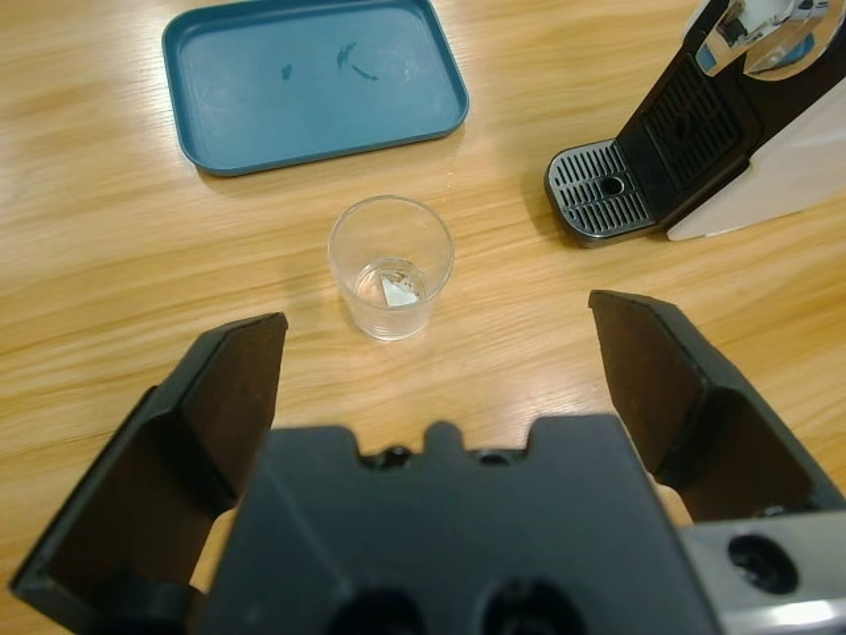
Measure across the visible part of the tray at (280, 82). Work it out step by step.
Real span: about 24.1 cm
Edge pixels: (173, 100), (448, 49)
Apparent span = sqrt((448 - 173)^2 + (100 - 49)^2) = 280 px
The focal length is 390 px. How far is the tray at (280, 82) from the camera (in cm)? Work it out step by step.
Depth = focal length * real span / apparent span = 390 * 24.1 / 280 = 33.6 cm
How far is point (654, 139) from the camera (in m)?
0.292
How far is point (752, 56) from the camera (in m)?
0.202
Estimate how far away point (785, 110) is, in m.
0.204
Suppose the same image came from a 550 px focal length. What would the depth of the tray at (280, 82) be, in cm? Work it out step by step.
Depth = focal length * real span / apparent span = 550 * 24.1 / 280 = 47.3 cm
